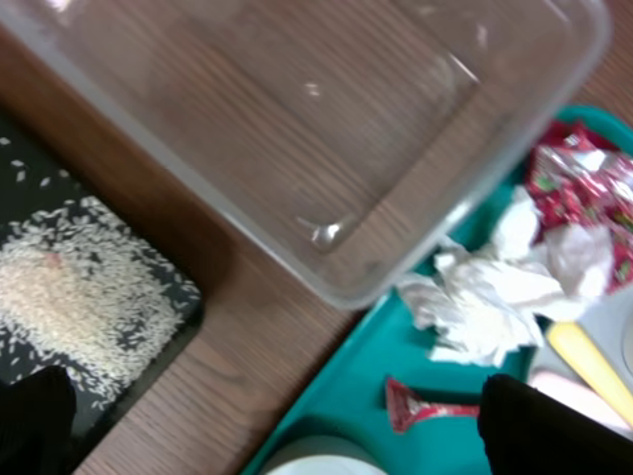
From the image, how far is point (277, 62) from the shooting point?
28.7 centimetres

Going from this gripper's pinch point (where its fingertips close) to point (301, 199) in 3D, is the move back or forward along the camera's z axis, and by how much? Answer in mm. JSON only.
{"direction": "forward", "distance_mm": 202}

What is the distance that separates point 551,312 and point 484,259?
0.055m

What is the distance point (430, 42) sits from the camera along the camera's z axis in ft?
0.967

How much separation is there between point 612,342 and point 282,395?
23.4 cm

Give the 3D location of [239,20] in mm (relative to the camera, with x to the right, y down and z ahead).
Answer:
(-52, -145, 282)

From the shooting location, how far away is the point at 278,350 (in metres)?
0.305

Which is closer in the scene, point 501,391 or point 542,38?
point 501,391

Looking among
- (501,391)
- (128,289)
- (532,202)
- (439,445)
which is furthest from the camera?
(439,445)

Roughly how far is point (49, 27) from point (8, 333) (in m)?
0.214

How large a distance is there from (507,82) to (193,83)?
21.3 centimetres

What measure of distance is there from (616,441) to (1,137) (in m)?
0.344

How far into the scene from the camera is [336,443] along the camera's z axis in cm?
29.0

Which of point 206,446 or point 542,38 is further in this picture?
point 206,446

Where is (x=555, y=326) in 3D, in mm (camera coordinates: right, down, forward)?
(160, 60, 303)

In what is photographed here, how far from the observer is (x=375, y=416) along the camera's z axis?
0.310 metres

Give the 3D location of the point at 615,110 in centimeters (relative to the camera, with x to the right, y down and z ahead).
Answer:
(20.3, -8.7, 31.0)

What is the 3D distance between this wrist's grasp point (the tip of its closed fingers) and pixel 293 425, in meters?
0.233

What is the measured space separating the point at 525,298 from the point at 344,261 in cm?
11.3

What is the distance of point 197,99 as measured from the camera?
28.5 cm

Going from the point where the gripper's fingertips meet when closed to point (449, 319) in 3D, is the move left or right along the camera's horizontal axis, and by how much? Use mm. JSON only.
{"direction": "right", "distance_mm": 83}

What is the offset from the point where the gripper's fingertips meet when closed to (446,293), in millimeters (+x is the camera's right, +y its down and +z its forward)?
(90, 1, 180)

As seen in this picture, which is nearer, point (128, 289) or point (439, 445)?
point (128, 289)

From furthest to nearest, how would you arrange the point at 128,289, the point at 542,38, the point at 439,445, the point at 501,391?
the point at 439,445 → the point at 128,289 → the point at 542,38 → the point at 501,391

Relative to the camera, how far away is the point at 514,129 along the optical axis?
210 mm

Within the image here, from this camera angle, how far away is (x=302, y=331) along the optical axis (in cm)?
30.5

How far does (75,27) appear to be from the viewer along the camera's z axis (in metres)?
0.273
